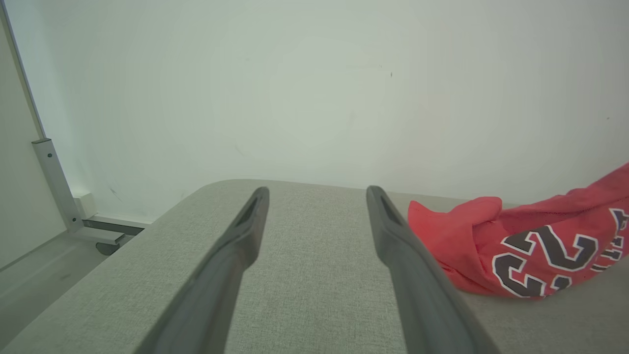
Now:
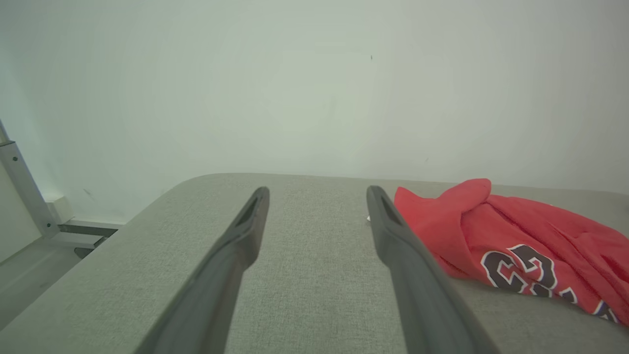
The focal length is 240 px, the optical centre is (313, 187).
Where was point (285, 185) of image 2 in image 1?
[303, 194]
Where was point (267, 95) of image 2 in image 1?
[289, 106]
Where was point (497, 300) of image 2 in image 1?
[511, 316]
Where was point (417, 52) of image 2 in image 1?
[437, 71]
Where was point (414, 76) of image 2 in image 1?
[433, 93]
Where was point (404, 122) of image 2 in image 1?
[421, 137]
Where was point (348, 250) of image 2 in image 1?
[365, 260]
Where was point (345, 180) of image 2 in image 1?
[361, 191]
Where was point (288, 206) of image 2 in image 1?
[307, 214]
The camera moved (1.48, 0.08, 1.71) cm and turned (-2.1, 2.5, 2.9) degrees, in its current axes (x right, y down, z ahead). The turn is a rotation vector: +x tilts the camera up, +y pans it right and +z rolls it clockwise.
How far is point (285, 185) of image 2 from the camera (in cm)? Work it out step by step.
Same point in image 1: (303, 194)
Lens distortion: small
With the camera's turn undone = (303, 194) rotated by (2.1, -2.5, -2.9) degrees = (293, 186)
Parallax in x = 293 - 285 = 8 px, too small to triangulate
Depth ≈ 46.6 cm
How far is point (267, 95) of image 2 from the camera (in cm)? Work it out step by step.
Same point in image 1: (289, 106)
Lens distortion: small
With the camera's turn undone = (289, 106) rotated by (2.1, -2.5, -2.9) degrees = (274, 97)
Parallax in x = 274 - 267 = 7 px, too small to triangulate
Depth ≈ 61.1 cm
